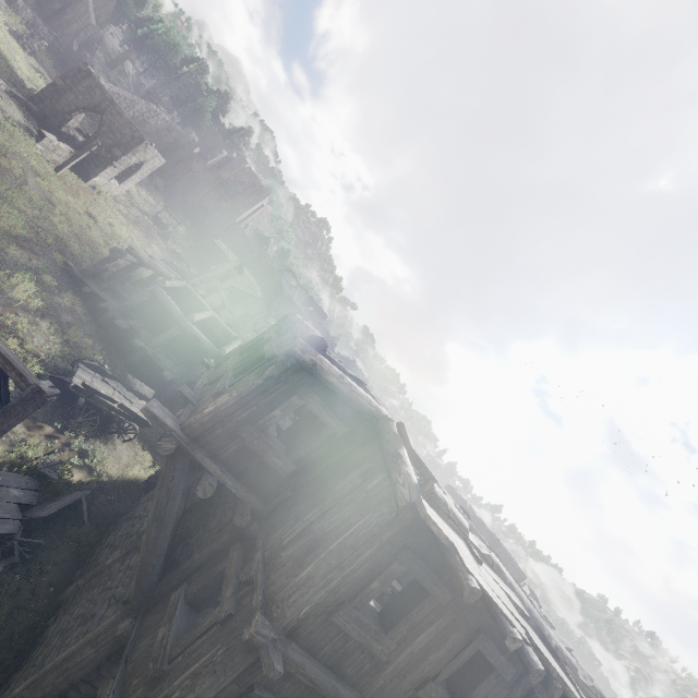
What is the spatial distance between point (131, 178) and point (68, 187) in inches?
329

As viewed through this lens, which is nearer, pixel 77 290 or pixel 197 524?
pixel 197 524

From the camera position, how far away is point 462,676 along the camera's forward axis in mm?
6285

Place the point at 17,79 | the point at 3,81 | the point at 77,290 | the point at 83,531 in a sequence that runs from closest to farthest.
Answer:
the point at 83,531, the point at 77,290, the point at 3,81, the point at 17,79

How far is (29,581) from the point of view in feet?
27.3

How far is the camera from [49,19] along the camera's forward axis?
39469 millimetres

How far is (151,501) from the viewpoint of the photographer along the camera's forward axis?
10664 millimetres

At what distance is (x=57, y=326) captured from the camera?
13.8 meters

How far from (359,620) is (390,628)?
65cm

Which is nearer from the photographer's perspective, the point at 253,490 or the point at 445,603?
the point at 445,603

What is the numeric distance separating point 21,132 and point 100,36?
31231 millimetres

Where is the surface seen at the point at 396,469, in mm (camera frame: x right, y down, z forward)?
(776, 1971, 5707)

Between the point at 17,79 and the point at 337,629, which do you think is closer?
the point at 337,629

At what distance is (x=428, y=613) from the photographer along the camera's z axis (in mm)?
5496

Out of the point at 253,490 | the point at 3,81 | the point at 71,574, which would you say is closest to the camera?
the point at 253,490

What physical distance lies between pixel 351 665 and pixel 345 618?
0.97 m

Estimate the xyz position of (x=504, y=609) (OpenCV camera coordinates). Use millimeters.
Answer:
(2028, 3395, 4555)

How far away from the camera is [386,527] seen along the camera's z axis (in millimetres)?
4996

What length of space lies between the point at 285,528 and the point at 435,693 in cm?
357

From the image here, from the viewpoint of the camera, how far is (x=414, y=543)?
519 cm

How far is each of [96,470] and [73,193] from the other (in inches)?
844

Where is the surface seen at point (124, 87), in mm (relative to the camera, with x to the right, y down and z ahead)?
(-35802, -41725, 55750)

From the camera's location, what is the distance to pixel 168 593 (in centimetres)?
650
